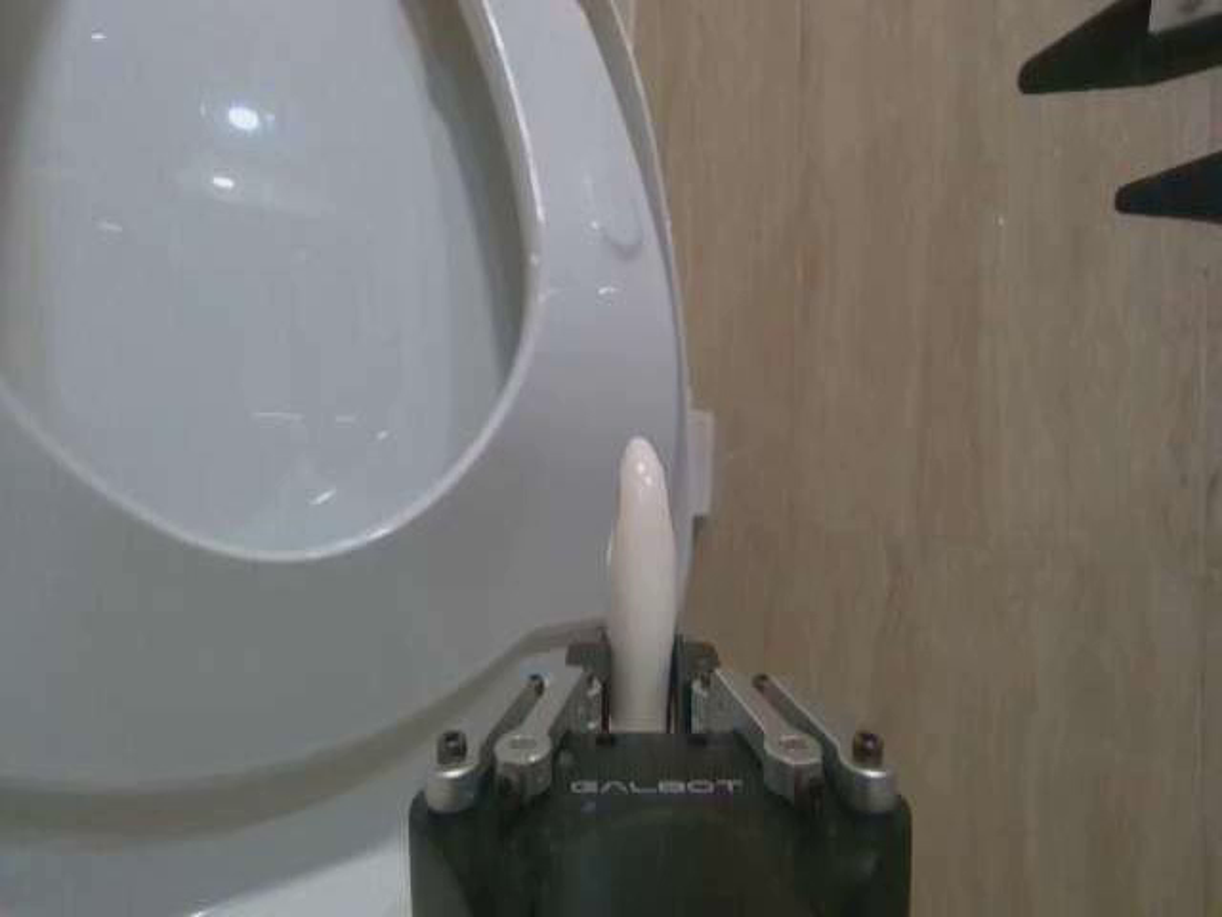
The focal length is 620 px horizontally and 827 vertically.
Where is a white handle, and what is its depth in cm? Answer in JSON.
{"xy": [638, 554], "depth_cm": 18.5}
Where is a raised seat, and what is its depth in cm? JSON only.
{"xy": [583, 383], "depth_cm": 28.2}
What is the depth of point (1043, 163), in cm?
47.5
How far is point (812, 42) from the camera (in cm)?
63.9
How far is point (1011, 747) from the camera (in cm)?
47.6
